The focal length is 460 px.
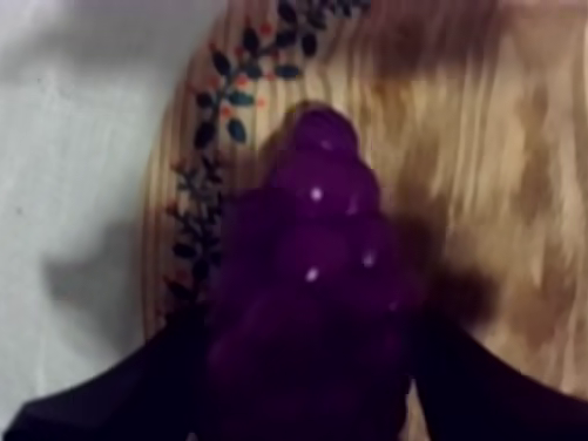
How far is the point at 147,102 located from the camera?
14.2cm

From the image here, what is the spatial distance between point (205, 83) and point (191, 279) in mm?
61

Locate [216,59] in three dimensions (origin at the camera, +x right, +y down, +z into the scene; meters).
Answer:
(-0.023, -0.047, 0.127)

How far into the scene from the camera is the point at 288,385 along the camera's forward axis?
95 mm

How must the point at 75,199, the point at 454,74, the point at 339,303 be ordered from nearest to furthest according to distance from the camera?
the point at 339,303 → the point at 454,74 → the point at 75,199

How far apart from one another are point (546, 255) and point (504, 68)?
0.065 meters

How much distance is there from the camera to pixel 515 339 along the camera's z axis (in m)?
0.148

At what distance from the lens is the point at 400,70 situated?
0.428 feet

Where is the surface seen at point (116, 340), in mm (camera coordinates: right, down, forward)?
(-69, 46, 162)

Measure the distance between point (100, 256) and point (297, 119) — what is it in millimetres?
88

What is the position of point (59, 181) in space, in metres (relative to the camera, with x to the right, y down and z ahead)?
(-0.086, -0.014, 0.150)

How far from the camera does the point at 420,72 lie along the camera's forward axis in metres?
0.130

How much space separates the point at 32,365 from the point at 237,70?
15.0cm

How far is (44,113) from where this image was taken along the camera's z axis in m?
0.146

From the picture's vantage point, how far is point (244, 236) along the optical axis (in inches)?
4.26

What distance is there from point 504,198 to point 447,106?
36 mm

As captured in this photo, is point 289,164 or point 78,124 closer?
point 289,164

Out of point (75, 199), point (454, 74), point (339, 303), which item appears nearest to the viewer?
point (339, 303)

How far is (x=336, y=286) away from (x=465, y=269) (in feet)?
0.215

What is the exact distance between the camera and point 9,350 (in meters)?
0.168

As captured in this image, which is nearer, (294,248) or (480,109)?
(294,248)

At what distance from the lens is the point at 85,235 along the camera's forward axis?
6.06 inches
